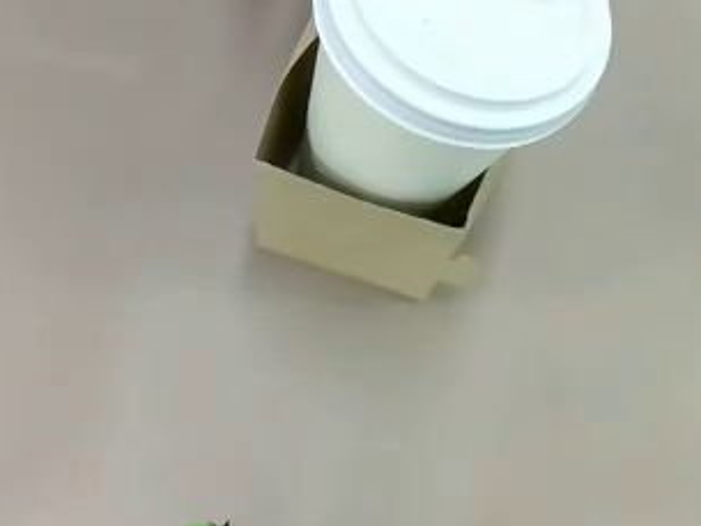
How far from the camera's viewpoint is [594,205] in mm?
415

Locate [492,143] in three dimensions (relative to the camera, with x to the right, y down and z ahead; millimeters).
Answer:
(40, -35, 236)

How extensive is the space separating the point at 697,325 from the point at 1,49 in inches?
15.51

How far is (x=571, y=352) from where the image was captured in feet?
1.277

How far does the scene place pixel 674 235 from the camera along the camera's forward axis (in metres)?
0.414

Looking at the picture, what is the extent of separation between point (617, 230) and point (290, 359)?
0.177 m

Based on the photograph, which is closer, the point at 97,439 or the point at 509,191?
the point at 97,439

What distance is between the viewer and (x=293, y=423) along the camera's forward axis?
0.368 metres

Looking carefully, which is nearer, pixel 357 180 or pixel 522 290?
pixel 357 180

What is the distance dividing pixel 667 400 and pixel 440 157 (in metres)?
0.208

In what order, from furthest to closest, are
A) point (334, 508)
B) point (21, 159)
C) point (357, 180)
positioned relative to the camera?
point (21, 159) > point (334, 508) > point (357, 180)

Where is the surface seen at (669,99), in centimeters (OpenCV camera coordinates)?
(17.8, -9.4, 44.1)

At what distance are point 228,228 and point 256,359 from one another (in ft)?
0.212

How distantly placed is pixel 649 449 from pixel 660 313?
70mm

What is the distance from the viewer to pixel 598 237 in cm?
40.9

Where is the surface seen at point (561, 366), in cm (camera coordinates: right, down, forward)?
(10.0, 4.9, 38.7)

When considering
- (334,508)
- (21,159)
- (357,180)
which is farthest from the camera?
(21,159)

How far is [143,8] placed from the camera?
42.8 cm

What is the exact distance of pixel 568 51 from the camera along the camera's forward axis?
0.233 metres

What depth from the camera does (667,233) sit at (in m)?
0.414

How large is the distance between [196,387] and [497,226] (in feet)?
0.537

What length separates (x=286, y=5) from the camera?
0.436 m
